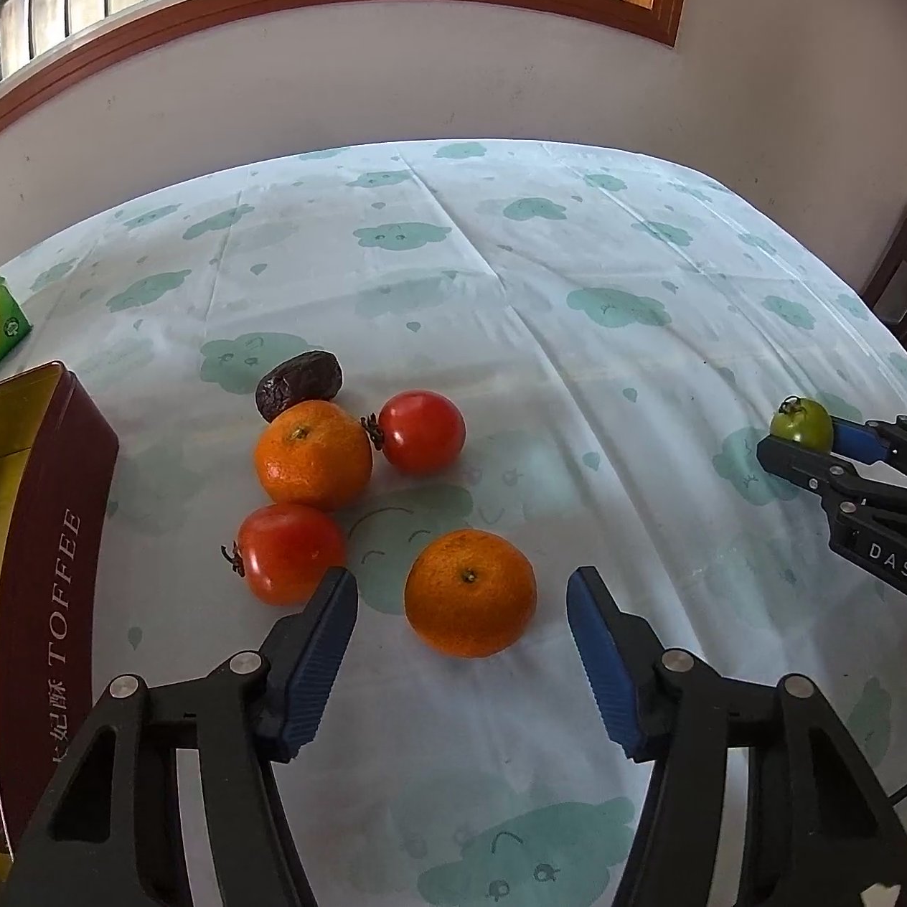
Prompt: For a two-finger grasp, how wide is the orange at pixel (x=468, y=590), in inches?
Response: 1.4 inches

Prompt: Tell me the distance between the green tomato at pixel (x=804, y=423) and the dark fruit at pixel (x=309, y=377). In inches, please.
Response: 8.6 inches

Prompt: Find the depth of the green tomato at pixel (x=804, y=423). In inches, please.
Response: 6.4 inches

